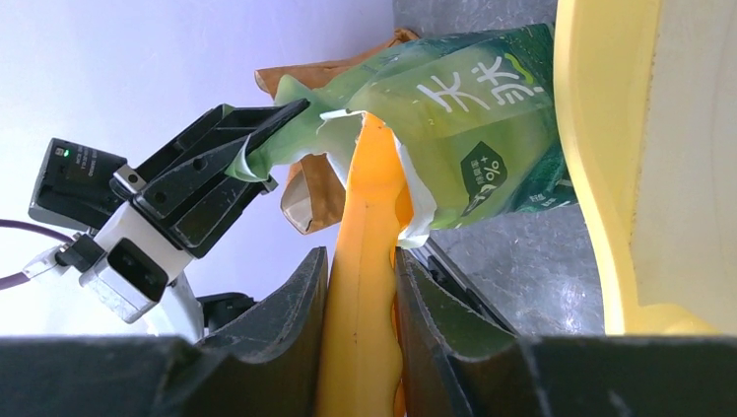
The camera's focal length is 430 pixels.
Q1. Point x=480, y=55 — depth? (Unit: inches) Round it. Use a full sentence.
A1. Relative to the camera, point x=480, y=55 sits at a depth of 10 inches.

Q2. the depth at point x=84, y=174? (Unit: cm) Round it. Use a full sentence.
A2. In camera coordinates, point x=84, y=174 has a depth of 32 centimetres.

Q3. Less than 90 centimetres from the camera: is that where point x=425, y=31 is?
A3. Yep

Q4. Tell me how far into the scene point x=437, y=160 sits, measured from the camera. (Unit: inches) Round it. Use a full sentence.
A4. Point x=437, y=160 sits 8 inches from the camera.

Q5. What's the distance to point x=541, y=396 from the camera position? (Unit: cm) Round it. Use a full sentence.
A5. Along the camera's viewing axis, point x=541, y=396 is 3 centimetres out.

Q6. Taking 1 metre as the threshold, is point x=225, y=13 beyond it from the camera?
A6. Nope

